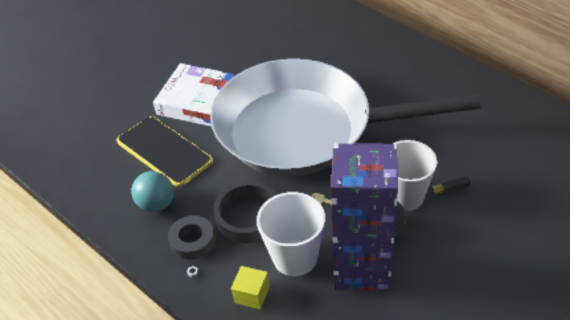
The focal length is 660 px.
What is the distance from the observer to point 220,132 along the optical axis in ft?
3.304

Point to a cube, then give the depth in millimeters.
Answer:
(250, 287), 815 millimeters

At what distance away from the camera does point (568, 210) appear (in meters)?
0.898

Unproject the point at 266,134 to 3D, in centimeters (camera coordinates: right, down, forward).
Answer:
(-2.8, -3.9, 103.9)

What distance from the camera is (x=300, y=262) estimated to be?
83.0cm

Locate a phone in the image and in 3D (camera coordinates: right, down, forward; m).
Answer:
(164, 151), at (-0.180, -0.012, 1.024)

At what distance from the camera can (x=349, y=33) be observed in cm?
120.3

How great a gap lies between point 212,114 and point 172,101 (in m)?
0.089

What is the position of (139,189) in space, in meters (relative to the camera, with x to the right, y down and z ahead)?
(-0.196, 0.042, 0.919)

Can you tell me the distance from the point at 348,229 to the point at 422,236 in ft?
0.623

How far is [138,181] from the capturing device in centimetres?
92.5

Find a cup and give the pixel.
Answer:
(413, 168)

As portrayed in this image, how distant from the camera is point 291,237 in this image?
0.893m

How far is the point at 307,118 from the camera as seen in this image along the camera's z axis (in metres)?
1.057

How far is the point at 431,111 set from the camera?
0.977 m

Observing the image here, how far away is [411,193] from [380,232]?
159 mm
